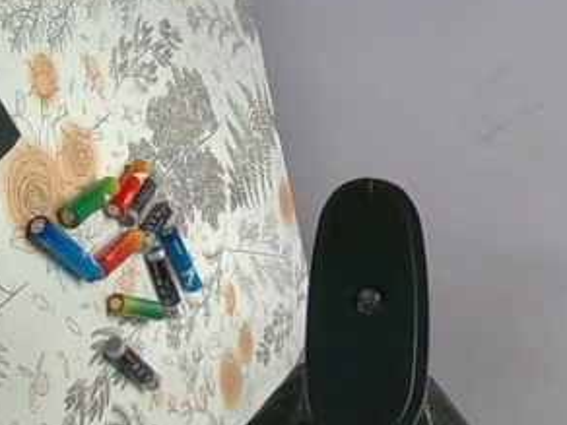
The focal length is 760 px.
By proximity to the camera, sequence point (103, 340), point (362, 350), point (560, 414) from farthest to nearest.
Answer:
point (560, 414) → point (103, 340) → point (362, 350)

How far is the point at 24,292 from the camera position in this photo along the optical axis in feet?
1.033

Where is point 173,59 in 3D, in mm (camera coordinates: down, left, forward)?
(-93, 66, 492)

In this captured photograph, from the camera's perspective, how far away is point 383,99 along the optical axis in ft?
2.316

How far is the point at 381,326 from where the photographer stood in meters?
0.086

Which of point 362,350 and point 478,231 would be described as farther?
point 478,231

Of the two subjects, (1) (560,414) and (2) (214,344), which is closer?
(2) (214,344)

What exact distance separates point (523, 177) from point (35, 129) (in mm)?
488

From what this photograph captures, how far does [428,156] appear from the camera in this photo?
71.4cm

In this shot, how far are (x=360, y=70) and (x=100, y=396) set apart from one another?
0.435m

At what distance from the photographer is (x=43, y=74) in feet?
1.153

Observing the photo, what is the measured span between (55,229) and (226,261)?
21.4 cm

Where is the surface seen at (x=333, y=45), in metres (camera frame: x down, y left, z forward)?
(-0.148, -0.046, 0.700)

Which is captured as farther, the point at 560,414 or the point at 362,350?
the point at 560,414

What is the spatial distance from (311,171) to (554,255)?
0.250 meters

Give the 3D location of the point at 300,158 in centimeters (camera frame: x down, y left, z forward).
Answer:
(-5.1, -1.7, 74.0)

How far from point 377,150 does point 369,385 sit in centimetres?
65.0

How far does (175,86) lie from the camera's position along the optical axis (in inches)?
19.13

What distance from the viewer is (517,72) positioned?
67.2 centimetres

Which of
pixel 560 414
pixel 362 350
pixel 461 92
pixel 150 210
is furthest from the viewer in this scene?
pixel 560 414

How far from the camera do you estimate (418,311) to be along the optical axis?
0.282 feet

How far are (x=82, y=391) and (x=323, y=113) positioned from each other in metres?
0.434

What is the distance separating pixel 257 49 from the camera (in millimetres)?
661
